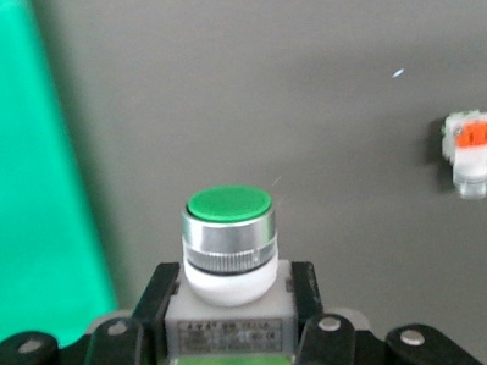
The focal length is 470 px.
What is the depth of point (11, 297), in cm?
43.1
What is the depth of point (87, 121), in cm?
37.9
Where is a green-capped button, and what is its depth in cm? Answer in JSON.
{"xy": [231, 204], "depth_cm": 14.3}
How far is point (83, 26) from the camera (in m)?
0.355
